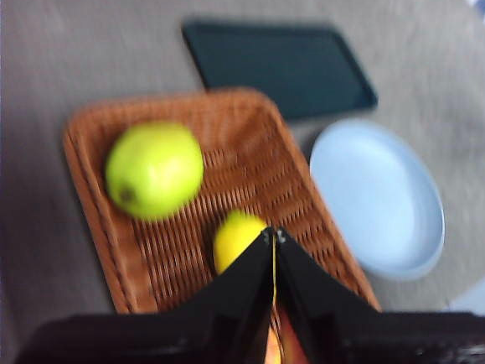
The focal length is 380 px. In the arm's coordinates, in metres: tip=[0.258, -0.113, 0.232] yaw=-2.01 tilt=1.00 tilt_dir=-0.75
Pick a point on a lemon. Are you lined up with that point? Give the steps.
Lemon: pixel (234, 239)
Where the gripper would land if lowered vertically: (154, 337)
Error right in the picture: about 0.042 m
Error up in the picture: about 0.066 m
Picture right, in the arm's axes = (cos(yaw), sin(yaw)) = (cos(-2.01), sin(-2.01)) = (-0.425, -0.905)
Picture up, in the arm's axes = (-sin(yaw), cos(yaw)) = (0.905, -0.425)
Move = error right * picture right + error up * picture up = 0.042 * (-0.425, -0.905) + 0.066 * (0.905, -0.425) = (0.042, -0.066) m
Target = tip + move = (0.258, -0.113) + (0.042, -0.066) = (0.300, -0.179) m
Length of the move = sqrt(0.042^2 + (-0.066)^2) = 0.078 m
Lined up (within 0.02 m)? 0.078 >= 0.02, so no
